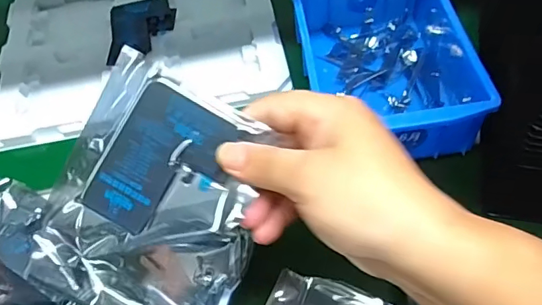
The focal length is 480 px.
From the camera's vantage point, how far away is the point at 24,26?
21.10 inches

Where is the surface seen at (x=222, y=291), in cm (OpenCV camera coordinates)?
(-3.4, 9.9, 33.7)

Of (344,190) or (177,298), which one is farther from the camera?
(177,298)

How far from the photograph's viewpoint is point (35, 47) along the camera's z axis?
516mm

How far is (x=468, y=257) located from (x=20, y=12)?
1.770 ft

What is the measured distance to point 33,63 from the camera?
19.77 inches

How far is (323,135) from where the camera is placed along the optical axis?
21.8 centimetres

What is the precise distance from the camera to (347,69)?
17.63 inches

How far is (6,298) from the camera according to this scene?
0.328 metres

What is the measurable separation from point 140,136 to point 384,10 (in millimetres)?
329

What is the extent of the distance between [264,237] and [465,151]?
21.7 centimetres

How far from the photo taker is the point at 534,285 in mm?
193

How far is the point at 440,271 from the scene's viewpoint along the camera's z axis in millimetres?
194

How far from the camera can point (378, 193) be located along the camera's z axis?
0.646 feet

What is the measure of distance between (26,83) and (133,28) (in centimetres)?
11.7

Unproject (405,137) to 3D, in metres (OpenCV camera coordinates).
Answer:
(0.104, -0.010, 0.366)

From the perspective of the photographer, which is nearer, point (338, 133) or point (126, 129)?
point (338, 133)

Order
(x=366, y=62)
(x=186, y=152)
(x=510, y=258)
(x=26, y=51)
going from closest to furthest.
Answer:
(x=510, y=258)
(x=186, y=152)
(x=366, y=62)
(x=26, y=51)

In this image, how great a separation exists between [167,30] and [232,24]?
67mm

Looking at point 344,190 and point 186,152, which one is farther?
point 186,152

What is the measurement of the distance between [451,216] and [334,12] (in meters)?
0.336

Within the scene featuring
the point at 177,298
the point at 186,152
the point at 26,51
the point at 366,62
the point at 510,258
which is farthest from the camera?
the point at 26,51

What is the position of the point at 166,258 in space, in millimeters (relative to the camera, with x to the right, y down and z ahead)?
(-72, 74, 333)
